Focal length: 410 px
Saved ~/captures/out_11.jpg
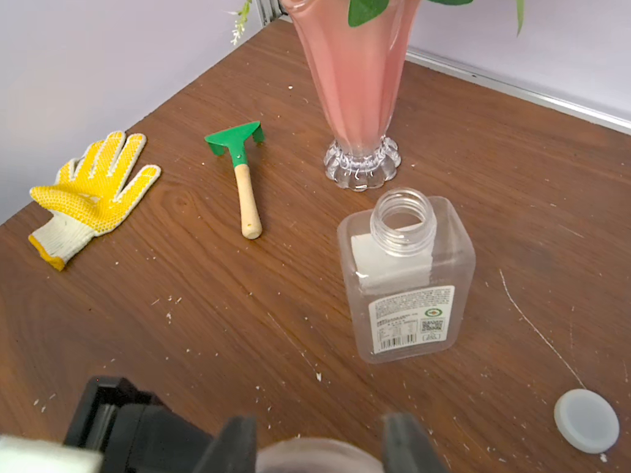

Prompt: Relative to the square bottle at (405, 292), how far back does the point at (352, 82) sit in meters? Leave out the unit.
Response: 0.090

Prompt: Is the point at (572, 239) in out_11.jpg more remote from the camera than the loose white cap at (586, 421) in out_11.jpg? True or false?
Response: true

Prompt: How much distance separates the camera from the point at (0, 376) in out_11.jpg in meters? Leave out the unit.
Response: 0.407

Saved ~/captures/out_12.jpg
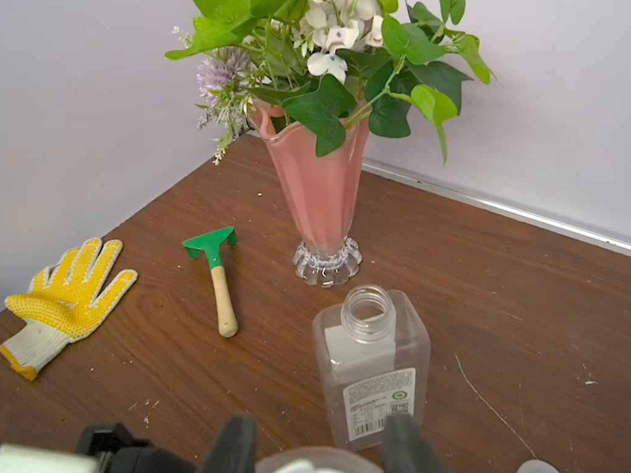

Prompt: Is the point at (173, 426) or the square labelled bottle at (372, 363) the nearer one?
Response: square labelled bottle at (372, 363)

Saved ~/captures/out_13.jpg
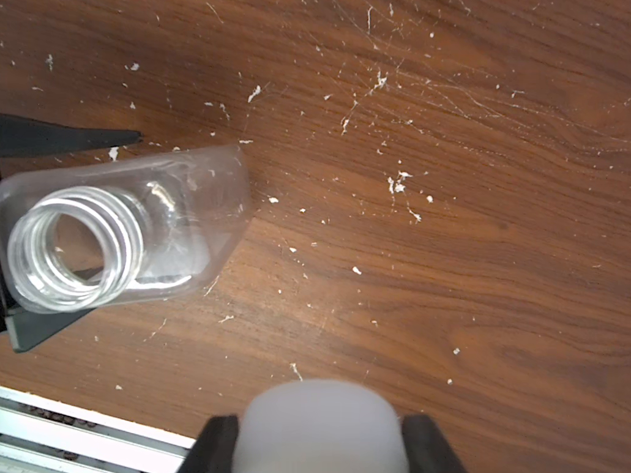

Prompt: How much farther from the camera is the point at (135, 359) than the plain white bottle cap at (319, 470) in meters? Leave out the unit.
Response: 0.235

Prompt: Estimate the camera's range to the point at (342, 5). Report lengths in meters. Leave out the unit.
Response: 0.278

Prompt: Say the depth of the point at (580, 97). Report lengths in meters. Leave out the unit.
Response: 0.302

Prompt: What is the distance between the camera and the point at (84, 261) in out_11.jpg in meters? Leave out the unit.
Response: 0.475

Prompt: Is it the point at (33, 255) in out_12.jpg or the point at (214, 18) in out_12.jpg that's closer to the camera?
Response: point at (214, 18) in out_12.jpg

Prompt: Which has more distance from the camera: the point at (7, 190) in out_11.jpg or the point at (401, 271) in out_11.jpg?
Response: point at (7, 190) in out_11.jpg

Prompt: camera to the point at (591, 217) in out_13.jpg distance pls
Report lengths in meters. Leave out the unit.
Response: 0.320

